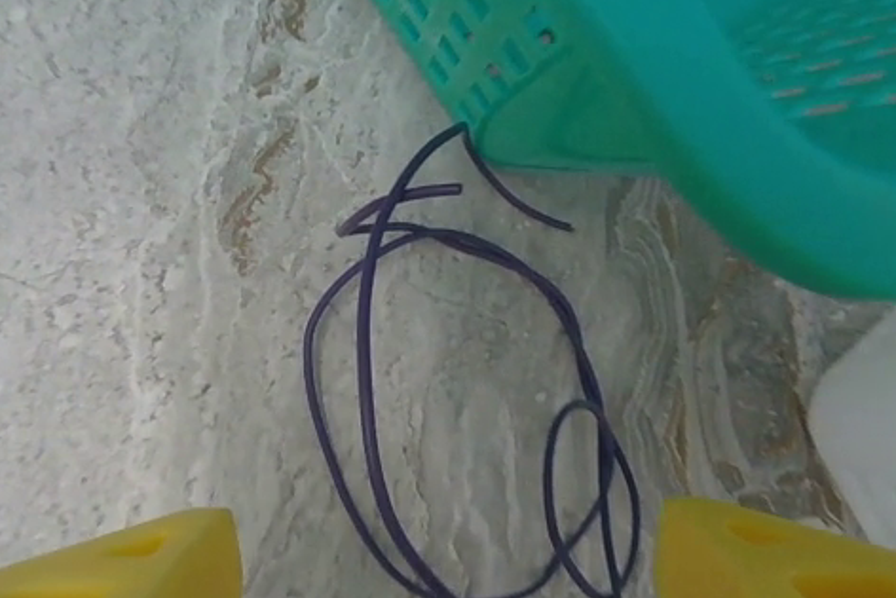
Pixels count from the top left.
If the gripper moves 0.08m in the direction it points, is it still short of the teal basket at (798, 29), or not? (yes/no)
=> yes
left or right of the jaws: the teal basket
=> Hmm, right.
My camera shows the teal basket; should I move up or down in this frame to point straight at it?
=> In the picture, up.
